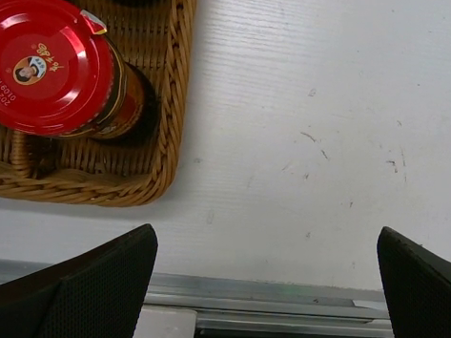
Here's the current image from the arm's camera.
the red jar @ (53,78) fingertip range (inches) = 5
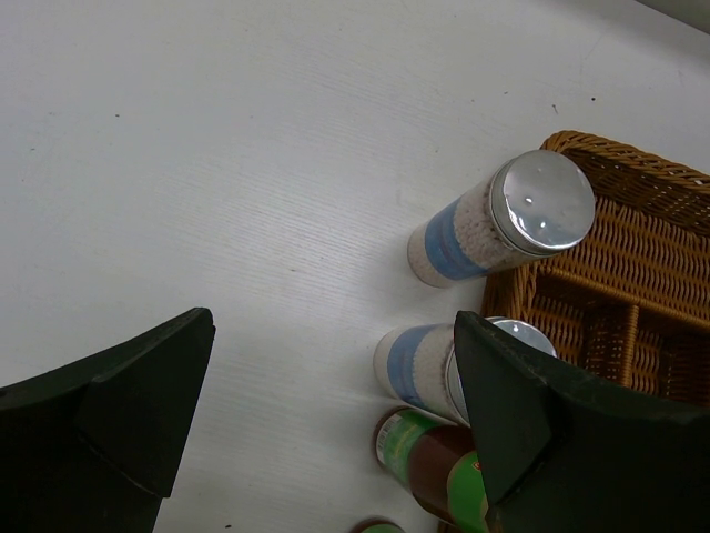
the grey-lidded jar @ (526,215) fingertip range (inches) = 5
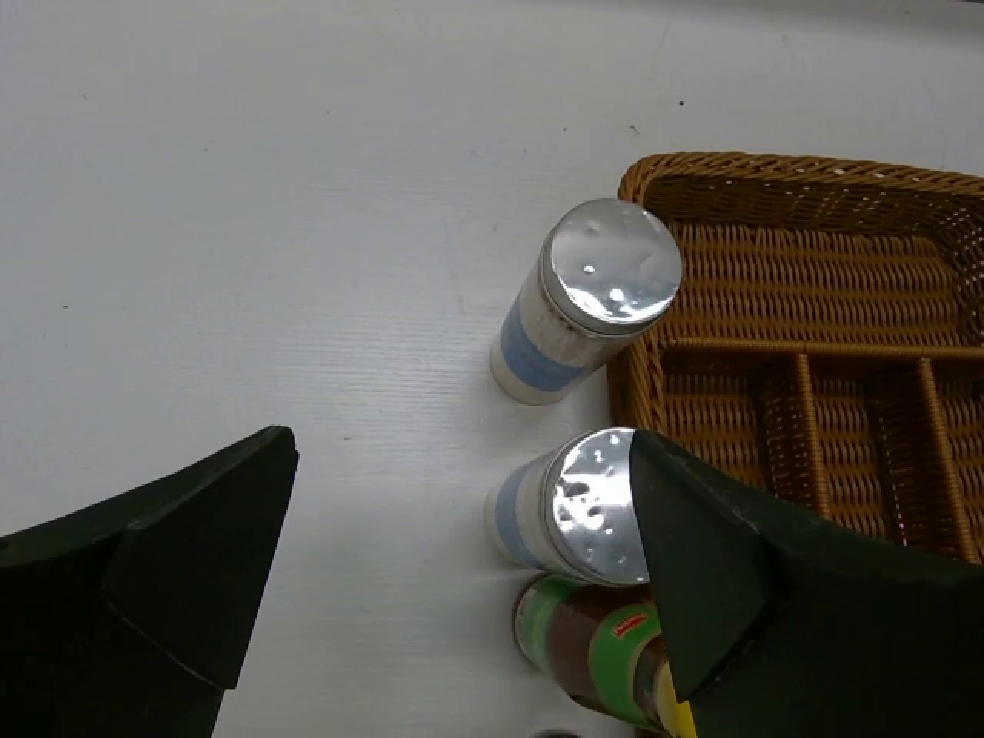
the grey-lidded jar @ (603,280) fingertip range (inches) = 5
